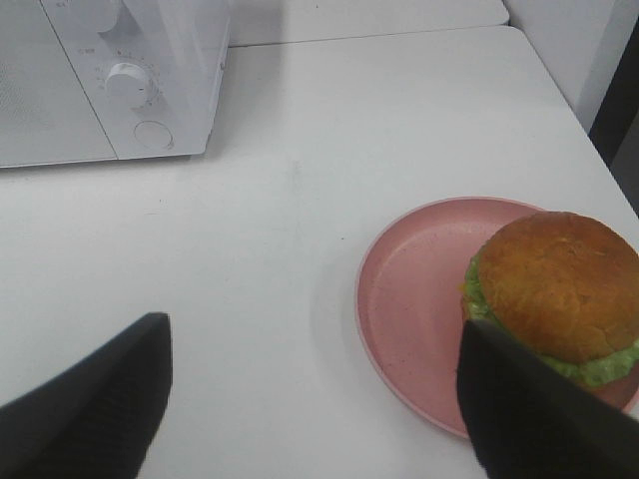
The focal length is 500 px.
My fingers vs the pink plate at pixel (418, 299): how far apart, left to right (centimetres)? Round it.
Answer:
My estimate is 8 centimetres right.
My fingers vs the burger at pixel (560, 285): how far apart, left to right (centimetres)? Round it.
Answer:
My estimate is 13 centimetres right.
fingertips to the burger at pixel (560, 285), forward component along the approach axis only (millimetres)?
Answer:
That'd be 142 millimetres.
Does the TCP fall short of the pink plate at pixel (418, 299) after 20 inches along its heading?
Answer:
Nope
